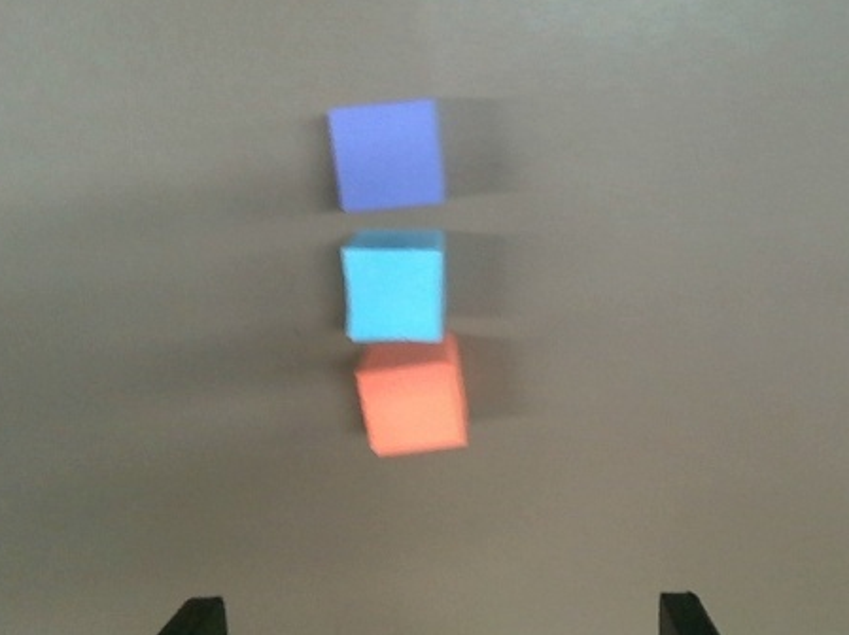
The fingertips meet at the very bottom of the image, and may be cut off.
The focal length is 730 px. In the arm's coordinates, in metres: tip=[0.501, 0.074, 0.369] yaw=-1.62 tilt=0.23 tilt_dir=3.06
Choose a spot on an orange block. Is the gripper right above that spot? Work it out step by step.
Orange block: pixel (409, 382)
Going straight down, the gripper lands at: (475, 246)
Offset right in the image ≈ -0.044 m
Offset up in the image ≈ -0.078 m
Image right, in the arm's axes = (cos(yaw), sin(yaw)) = (cos(-1.62), sin(-1.62)) = (-0.049, -0.999)
Image up, in the arm's axes = (-sin(yaw), cos(yaw)) = (0.999, -0.049)
Move = offset right · image right + offset up · image up = -0.044 · (-0.049, -0.999) + (-0.078) · (0.999, -0.049) = (-0.076, 0.048) m
New position = tip + move = (0.501, 0.074) + (-0.076, 0.048) = (0.425, 0.122) m
Length of the move = √((-0.076)² + 0.048²) = 0.090 m
Lined up (within 0.02 m)? 0.090 ≥ 0.02, so no
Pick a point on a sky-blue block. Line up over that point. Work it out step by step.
Sky-blue block: pixel (394, 265)
Going straight down, the gripper lands at: (475, 246)
Offset right in the image ≈ -0.051 m
Offset up in the image ≈ -0.003 m
Image right, in the arm's axes = (cos(yaw), sin(yaw)) = (cos(-1.62), sin(-1.62)) = (-0.049, -0.999)
Image up, in the arm's axes = (-sin(yaw), cos(yaw)) = (0.999, -0.049)
Move = offset right · image right + offset up · image up = -0.051 · (-0.049, -0.999) + (-0.003) · (0.999, -0.049) = (0.000, 0.051) m
New position = tip + move = (0.501, 0.074) + (0.000, 0.051) = (0.501, 0.125) m
Length of the move = √(0.000² + 0.051²) = 0.051 m
Already lined up (within 0.02 m)? 0.051 ≥ 0.02, so no
